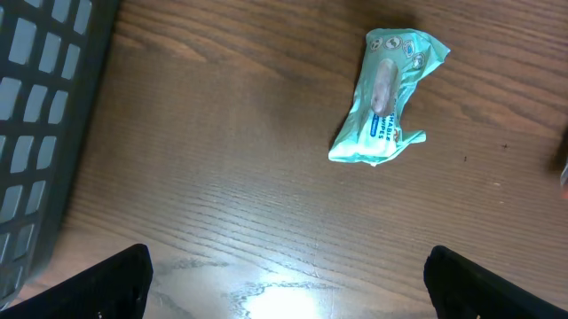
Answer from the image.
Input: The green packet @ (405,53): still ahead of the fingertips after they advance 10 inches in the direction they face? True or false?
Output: false
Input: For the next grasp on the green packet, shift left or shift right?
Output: right
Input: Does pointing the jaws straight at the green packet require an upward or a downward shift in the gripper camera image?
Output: up
